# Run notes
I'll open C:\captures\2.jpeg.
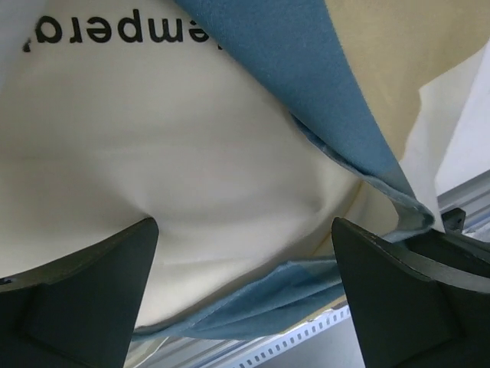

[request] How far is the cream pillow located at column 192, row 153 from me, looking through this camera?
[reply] Close to 13.6 cm.
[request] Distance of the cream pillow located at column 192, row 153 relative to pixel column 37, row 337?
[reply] About 8.8 cm apart.
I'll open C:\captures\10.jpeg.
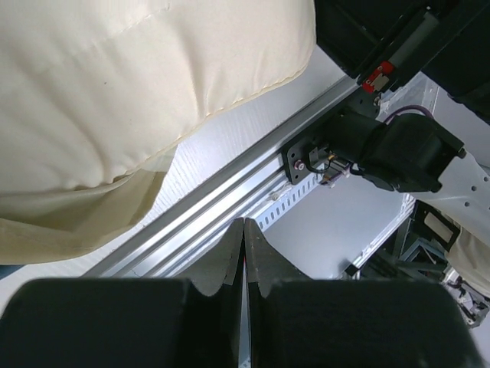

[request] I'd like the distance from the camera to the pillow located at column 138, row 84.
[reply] The pillow located at column 138, row 84 sits about 19.1 cm away.
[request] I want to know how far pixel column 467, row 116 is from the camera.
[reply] Pixel column 467, row 116 sits about 58.1 cm away.
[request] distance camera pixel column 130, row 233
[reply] About 29.9 cm.
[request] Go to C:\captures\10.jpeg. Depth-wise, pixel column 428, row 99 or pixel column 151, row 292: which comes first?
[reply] Pixel column 151, row 292, by the look of it.
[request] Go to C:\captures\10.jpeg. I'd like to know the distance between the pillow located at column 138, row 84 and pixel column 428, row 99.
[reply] 59.2 cm or so.
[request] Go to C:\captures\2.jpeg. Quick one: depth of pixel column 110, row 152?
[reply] Close to 12.3 cm.
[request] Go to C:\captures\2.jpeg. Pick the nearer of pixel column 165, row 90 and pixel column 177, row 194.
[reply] Pixel column 165, row 90 is in front.
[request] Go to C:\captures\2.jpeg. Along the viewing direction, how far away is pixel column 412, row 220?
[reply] Looks like 17.2 cm.
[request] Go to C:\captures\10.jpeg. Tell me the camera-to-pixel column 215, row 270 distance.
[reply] 8.2 cm or so.
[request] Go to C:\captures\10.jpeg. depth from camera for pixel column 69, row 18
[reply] The depth is 15.7 cm.
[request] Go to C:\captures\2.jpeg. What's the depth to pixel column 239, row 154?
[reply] That's 14.5 cm.
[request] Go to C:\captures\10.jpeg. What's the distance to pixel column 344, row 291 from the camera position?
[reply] The camera is 3.3 cm from pixel column 344, row 291.
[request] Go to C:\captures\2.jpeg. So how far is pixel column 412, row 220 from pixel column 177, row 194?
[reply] Estimated: 13.3 cm.
